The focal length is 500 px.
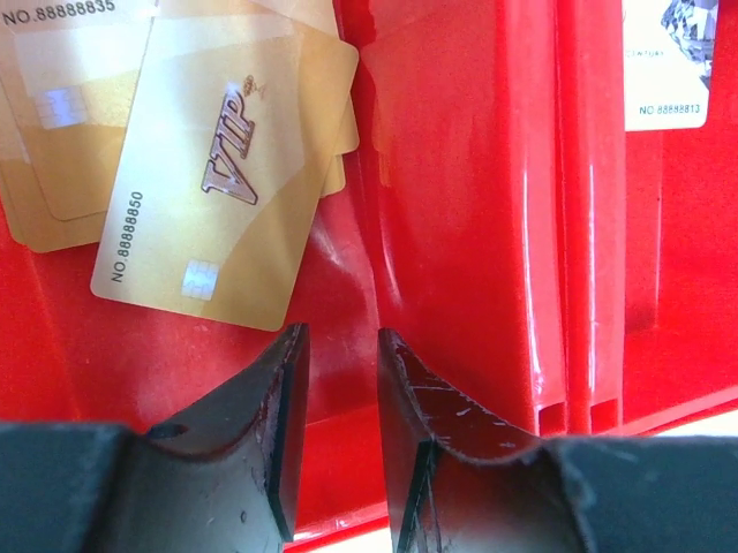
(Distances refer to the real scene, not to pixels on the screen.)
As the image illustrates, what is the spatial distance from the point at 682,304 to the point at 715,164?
0.180 ft

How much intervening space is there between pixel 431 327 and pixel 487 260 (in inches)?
1.39

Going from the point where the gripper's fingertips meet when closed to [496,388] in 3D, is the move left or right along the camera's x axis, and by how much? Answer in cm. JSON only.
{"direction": "right", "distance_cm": 3.6}

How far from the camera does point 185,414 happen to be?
0.262ft

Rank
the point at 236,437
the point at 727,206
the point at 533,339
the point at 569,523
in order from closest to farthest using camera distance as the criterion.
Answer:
the point at 569,523 → the point at 236,437 → the point at 533,339 → the point at 727,206

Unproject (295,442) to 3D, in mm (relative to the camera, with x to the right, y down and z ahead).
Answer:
(-17, 38, 113)

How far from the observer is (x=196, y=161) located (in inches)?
5.05

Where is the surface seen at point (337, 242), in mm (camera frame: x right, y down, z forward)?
(-10, -11, 155)

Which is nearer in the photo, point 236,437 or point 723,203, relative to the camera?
point 236,437

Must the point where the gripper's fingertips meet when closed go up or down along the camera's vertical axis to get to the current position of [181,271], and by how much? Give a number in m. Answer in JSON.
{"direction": "up", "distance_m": 0.021}

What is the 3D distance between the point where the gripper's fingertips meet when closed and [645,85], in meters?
0.12

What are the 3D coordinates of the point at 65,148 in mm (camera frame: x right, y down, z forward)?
(-75, -32, 117)

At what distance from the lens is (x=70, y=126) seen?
117mm

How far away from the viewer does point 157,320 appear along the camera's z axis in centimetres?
14.1

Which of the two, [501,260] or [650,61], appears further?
[650,61]

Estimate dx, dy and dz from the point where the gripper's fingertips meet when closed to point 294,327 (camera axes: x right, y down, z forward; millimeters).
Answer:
(-12, -5, -9)

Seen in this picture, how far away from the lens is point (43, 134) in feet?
0.38

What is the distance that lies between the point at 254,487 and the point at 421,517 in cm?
2.2

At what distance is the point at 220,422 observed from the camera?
0.08m

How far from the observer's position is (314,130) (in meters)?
0.14

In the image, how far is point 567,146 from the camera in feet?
0.30

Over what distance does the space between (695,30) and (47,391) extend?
0.21 metres

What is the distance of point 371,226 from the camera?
15.3 centimetres

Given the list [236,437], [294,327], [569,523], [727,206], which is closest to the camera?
[569,523]

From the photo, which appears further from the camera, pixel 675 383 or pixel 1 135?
pixel 675 383

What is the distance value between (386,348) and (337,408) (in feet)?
0.18
